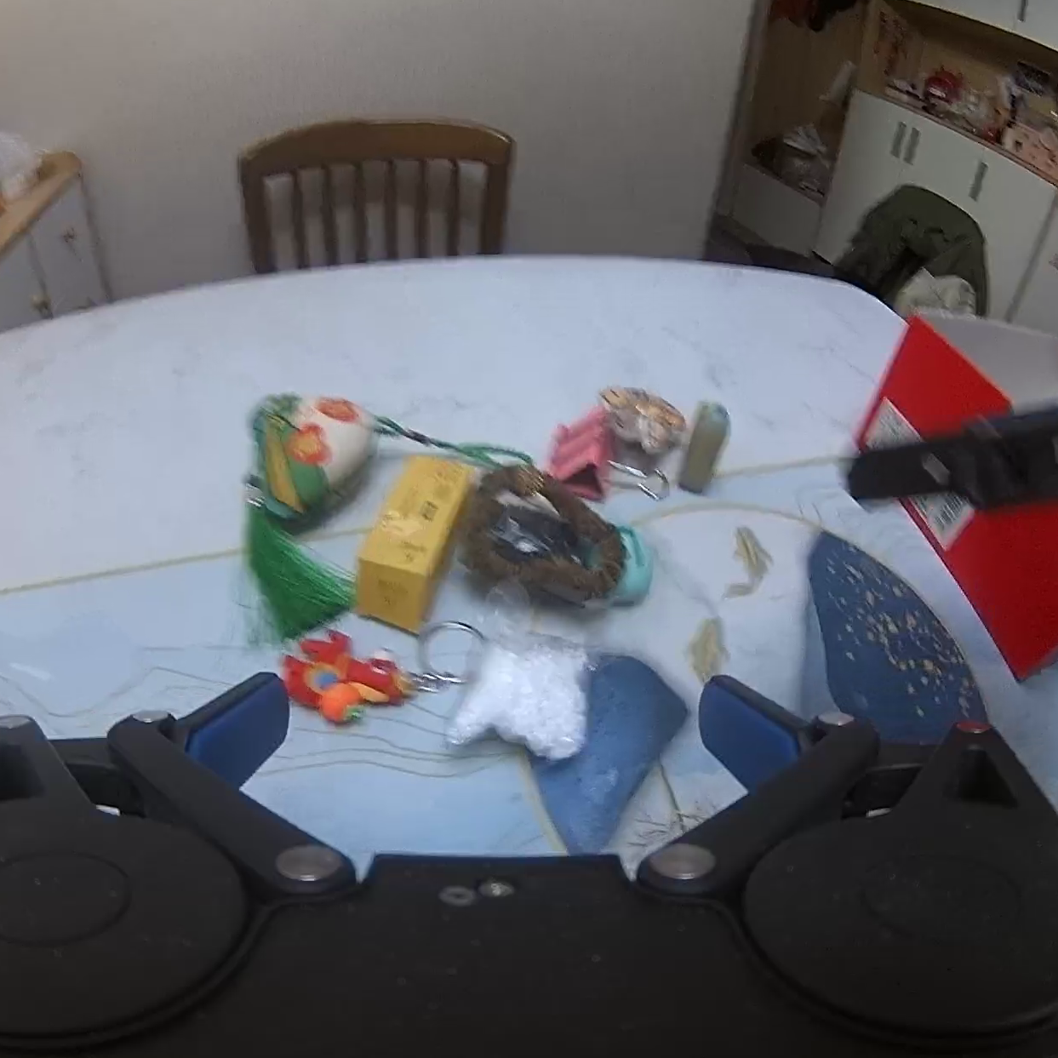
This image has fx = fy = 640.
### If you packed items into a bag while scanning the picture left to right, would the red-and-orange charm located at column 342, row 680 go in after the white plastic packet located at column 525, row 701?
no

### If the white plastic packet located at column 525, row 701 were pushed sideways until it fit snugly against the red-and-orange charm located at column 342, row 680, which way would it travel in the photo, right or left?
left

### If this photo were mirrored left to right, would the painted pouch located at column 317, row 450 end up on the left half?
no

